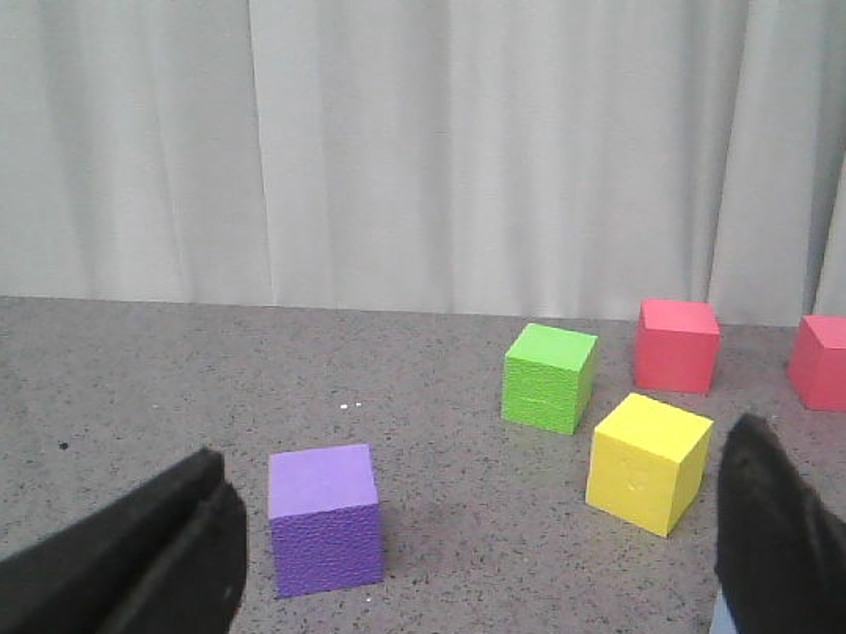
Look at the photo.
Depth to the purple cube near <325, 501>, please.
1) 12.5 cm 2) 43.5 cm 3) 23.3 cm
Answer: 2
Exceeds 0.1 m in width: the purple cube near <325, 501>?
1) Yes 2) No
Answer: 2
